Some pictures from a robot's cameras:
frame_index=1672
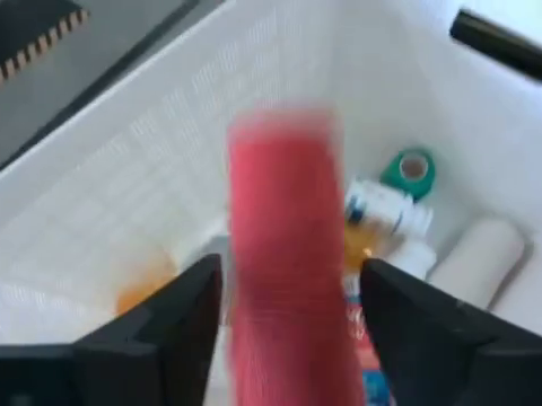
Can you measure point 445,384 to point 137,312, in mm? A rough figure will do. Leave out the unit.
58

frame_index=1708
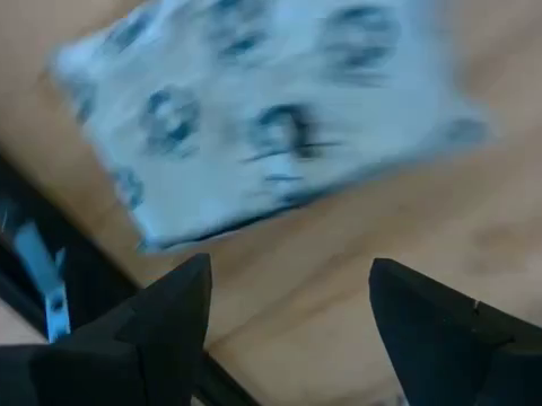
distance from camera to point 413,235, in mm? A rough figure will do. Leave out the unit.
244

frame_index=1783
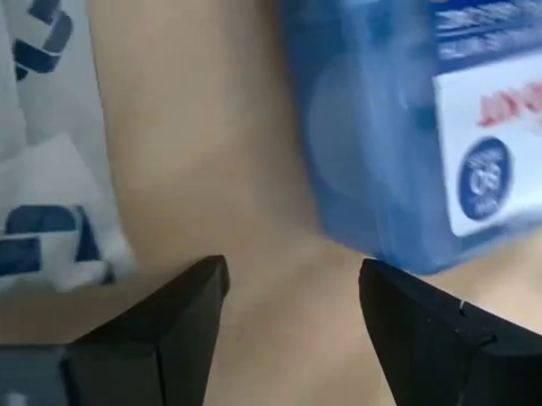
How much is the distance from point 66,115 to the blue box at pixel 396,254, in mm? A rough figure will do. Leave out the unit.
92

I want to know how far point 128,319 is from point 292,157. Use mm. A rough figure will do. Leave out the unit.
69

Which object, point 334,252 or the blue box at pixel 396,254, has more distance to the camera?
point 334,252

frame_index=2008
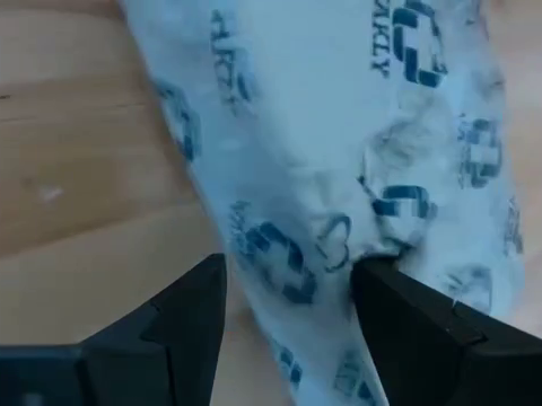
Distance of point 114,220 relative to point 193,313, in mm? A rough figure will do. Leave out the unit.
63

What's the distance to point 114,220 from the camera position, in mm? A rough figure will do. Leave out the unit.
119

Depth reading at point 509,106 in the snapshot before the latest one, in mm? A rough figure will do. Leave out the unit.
103

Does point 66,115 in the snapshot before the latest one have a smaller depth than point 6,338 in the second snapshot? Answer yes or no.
Yes.

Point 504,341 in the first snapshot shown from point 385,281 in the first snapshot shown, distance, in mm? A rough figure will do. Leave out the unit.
29

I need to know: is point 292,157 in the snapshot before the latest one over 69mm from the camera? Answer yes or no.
Yes.

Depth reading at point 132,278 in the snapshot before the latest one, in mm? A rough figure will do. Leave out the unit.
98

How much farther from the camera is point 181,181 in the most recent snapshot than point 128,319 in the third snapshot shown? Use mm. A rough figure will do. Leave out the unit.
64

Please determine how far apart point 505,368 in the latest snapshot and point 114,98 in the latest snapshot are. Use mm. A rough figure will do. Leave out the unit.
120

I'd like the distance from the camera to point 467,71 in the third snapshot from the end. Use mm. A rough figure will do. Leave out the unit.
202

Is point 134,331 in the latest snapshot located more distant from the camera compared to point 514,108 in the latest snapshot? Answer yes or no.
No.

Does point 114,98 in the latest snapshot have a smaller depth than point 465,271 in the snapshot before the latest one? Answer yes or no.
Yes.

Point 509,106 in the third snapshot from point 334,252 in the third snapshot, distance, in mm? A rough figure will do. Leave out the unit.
67

